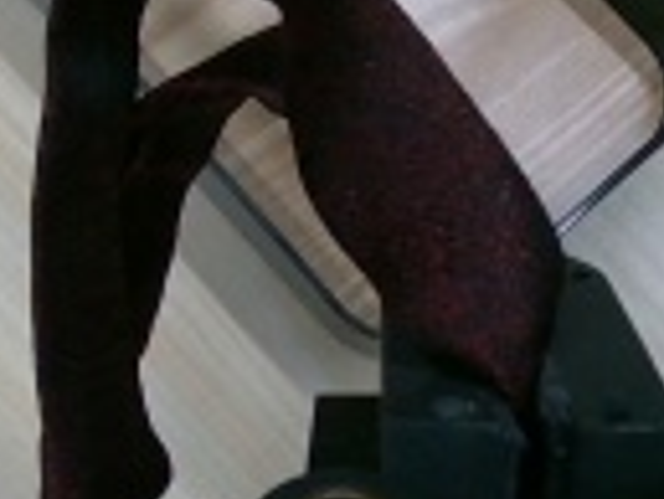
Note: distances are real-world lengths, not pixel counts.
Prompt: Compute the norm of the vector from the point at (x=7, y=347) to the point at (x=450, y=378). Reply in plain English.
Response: The distance separating the point at (x=7, y=347) and the point at (x=450, y=378) is roughly 0.170 m.

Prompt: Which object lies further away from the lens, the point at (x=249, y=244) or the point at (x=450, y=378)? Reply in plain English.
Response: Between the point at (x=249, y=244) and the point at (x=450, y=378), the more distant from the lens is the point at (x=249, y=244).

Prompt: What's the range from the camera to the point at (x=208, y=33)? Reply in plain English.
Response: From where the picture was taken, the point at (x=208, y=33) is about 0.249 m away.

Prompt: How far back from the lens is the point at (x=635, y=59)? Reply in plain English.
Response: Seen from the camera, the point at (x=635, y=59) lies at a depth of 0.252 m.

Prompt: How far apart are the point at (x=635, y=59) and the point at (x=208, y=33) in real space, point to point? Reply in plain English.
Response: Measured in 3D, the distance from the point at (x=635, y=59) to the point at (x=208, y=33) is 0.096 m.

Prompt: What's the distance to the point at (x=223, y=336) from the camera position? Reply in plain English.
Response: The distance from the camera to the point at (x=223, y=336) is 0.242 m.

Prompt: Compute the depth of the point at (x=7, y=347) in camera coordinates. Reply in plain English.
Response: From the lens, the point at (x=7, y=347) is about 0.239 m away.

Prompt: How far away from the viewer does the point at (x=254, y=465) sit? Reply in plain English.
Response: Measured from the camera, the point at (x=254, y=465) is 0.236 m away.

